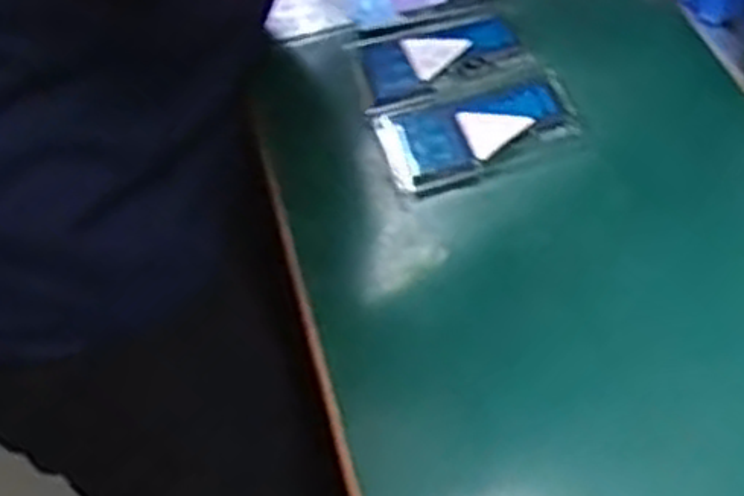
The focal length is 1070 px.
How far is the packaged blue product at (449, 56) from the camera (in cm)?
72.4
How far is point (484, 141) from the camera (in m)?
0.661
